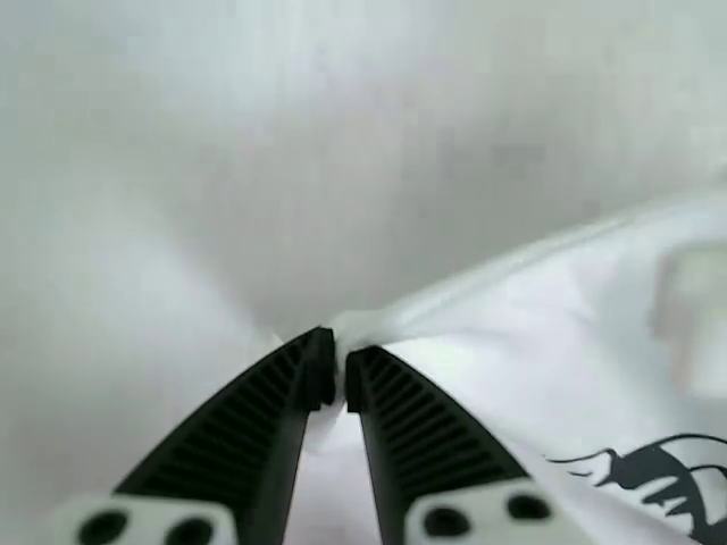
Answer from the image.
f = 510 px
* **viewer distance to the spot at 241,478:** 8.4 centimetres
* **the spot at 230,215 depth (from camera):** 19.6 centimetres
* **measured depth of the spot at 658,78:** 18.1 centimetres
* **camera depth of the spot at 98,502:** 7.5 centimetres
* **extra camera distance the spot at 300,481 compared to the spot at 501,100:** 3.3 centimetres
* **lens-to-spot at 262,244 distance:** 19.8 centimetres
